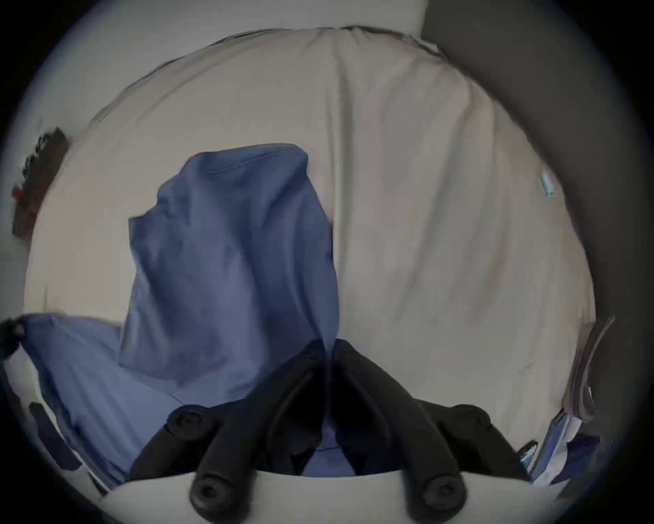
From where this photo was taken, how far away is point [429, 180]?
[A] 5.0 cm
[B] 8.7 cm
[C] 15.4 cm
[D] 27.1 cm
C
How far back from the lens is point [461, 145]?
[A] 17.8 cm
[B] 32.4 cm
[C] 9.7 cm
A
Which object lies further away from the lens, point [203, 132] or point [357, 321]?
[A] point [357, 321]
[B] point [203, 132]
B
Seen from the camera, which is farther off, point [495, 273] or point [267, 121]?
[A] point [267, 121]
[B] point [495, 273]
A
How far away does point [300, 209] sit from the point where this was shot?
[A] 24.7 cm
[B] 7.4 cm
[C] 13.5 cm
C
